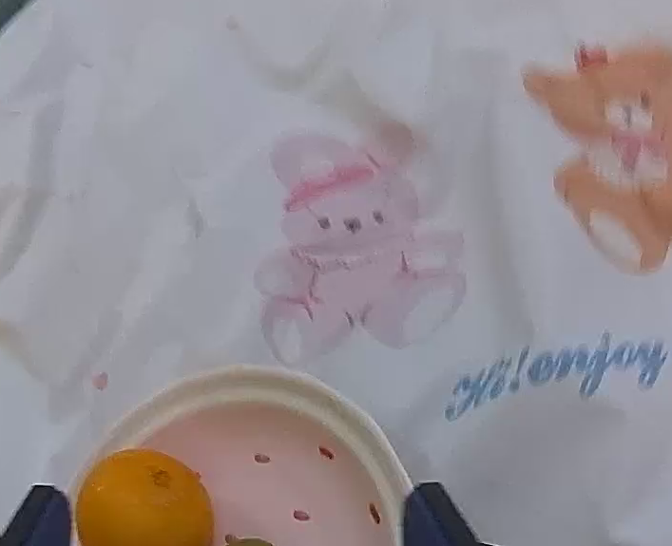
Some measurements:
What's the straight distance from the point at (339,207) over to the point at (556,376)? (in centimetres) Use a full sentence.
In the real scene, the point at (339,207) and the point at (556,376) are separated by 15.8 centimetres, point to point.
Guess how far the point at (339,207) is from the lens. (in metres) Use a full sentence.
Relative to the camera, the point at (339,207) sits at a depth of 0.319 metres.
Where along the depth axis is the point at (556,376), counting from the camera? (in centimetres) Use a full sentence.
The camera is separated from the point at (556,376) by 20.2 centimetres.
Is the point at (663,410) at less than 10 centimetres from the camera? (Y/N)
N
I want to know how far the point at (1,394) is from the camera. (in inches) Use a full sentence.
The estimated depth of the point at (1,394) from the camera is 13.4 inches.
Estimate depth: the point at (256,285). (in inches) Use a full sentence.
The depth of the point at (256,285) is 12.2 inches.
